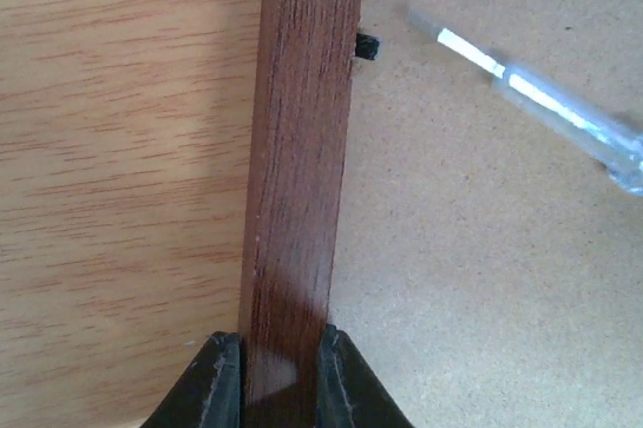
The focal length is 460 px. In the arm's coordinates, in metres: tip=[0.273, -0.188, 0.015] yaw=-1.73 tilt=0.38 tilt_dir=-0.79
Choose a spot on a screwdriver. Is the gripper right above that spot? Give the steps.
Screwdriver: pixel (627, 152)
Going straight down, the gripper lands at: (274, 347)
Gap right in the picture ≈ 0.079 m
Gap up in the picture ≈ 0.042 m
Picture right, in the arm's axes = (cos(yaw), sin(yaw)) = (cos(-1.73), sin(-1.73)) = (-0.159, -0.987)
Picture up, in the arm's axes = (-sin(yaw), cos(yaw)) = (0.987, -0.159)
Move = gap right × picture right + gap up × picture up = 0.079 × (-0.159, -0.987) + 0.042 × (0.987, -0.159) = (0.029, -0.085) m
Goal = tip + move = (0.273, -0.188) + (0.029, -0.085) = (0.302, -0.273) m
Length of the move = √(0.029² + (-0.085)²) = 0.090 m
Lined up (within 0.02 m)? 0.090 ≥ 0.02, so no
